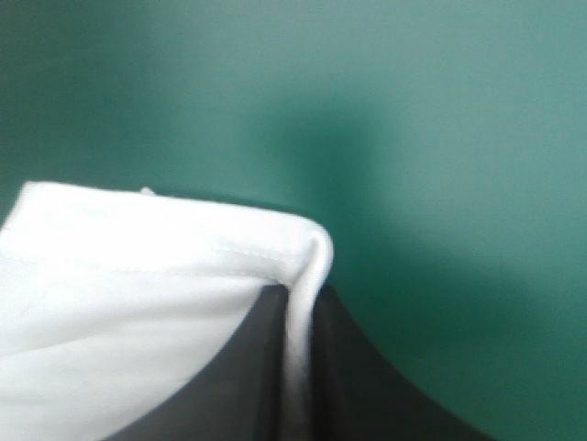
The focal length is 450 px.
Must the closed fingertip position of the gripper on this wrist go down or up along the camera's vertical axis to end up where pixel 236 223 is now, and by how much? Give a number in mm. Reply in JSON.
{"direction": "up", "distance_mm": 26}

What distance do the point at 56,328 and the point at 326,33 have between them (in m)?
0.099

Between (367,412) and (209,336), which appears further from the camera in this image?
(209,336)

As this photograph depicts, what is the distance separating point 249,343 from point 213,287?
0.030 m

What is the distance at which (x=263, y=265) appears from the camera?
11.3 centimetres

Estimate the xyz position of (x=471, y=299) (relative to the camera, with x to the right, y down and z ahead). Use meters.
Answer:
(0.043, 0.024, 0.108)

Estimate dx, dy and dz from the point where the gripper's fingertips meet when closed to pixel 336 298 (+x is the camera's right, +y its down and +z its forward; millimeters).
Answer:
(9, -8, -12)

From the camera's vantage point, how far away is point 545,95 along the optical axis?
0.098m

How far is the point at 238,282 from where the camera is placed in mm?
115

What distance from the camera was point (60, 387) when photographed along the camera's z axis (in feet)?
0.395

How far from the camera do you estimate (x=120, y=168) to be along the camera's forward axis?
11.2 centimetres

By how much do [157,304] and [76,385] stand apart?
31mm

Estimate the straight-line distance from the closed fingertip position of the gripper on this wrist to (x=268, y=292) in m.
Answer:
0.016

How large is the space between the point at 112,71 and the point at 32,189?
0.121 ft

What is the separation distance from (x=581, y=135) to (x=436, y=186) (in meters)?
0.032

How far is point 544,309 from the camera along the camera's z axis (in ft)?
0.350

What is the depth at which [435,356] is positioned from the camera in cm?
11.2

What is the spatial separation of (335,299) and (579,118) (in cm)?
6.7

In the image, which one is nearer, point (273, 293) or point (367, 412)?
point (367, 412)

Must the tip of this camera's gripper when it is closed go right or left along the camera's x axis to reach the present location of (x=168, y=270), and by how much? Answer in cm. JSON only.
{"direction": "left", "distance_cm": 3.3}

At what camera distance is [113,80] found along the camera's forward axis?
0.108 meters

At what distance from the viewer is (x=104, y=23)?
10.5 cm

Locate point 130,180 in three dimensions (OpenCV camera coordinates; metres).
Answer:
(-0.040, -0.005, 0.112)

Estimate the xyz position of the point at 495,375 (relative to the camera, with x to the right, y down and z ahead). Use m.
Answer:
(0.049, 0.043, 0.111)
